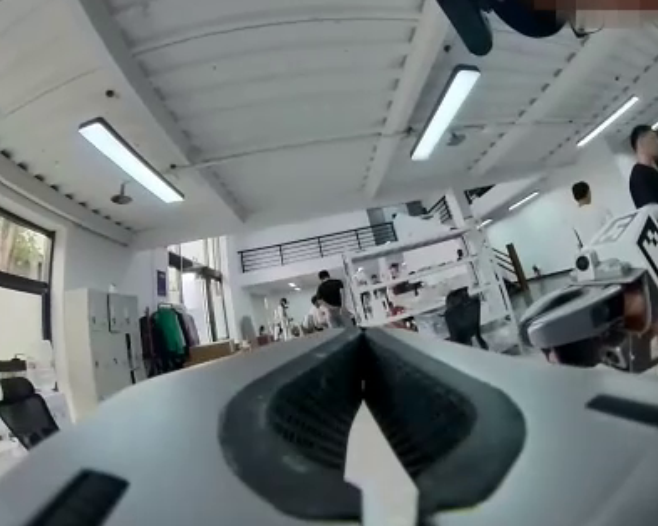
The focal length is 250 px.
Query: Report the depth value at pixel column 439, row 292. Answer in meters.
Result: Close to 3.20 meters.
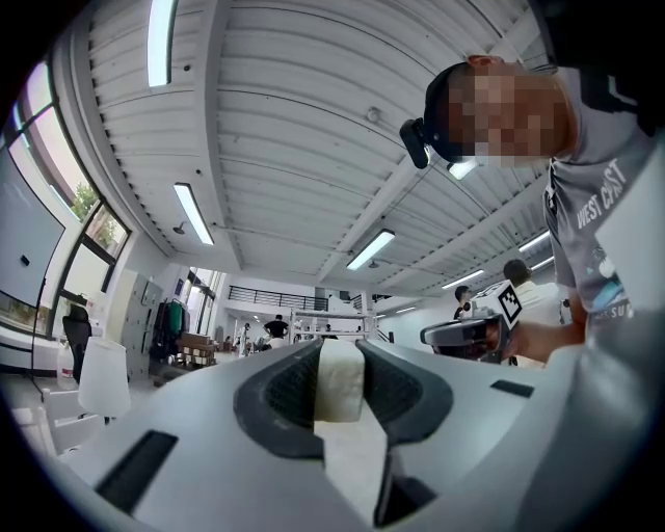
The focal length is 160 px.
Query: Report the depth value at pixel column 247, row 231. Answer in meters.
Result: Close to 2.32 meters.
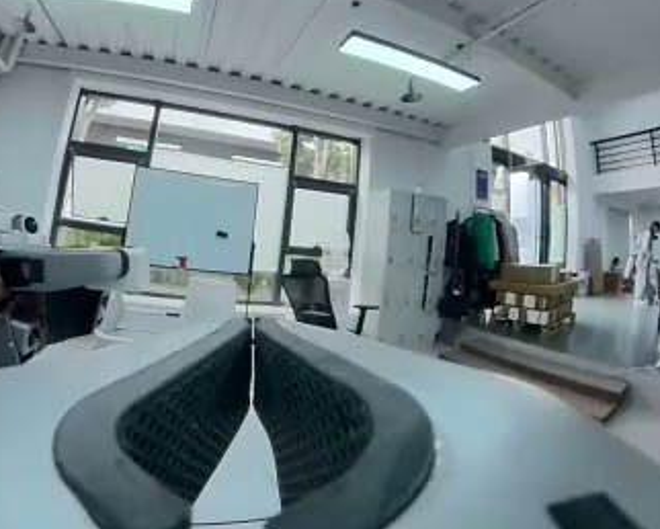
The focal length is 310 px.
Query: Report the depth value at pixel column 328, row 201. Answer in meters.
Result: Close to 3.88 meters.
